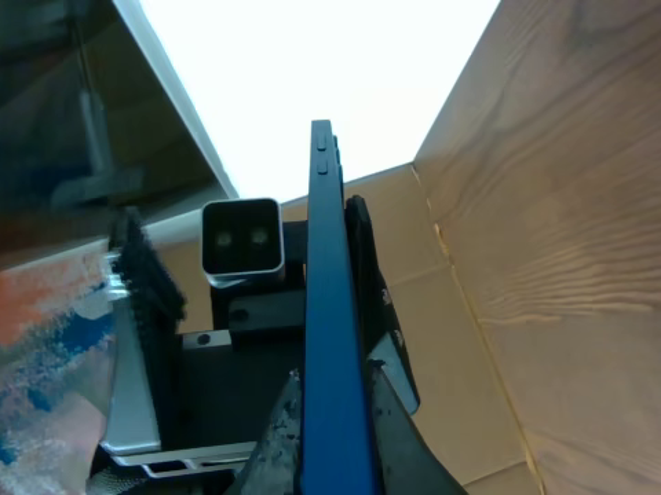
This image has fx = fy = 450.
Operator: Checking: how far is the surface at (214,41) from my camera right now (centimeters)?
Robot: About 40.9 cm
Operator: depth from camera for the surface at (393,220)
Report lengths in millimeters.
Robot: About 900 mm
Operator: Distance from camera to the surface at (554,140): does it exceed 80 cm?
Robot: No
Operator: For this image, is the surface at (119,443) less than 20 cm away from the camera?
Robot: Yes
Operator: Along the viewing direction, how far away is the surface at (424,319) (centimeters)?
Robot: About 86.0 cm
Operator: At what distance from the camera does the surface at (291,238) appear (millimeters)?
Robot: About 233 mm
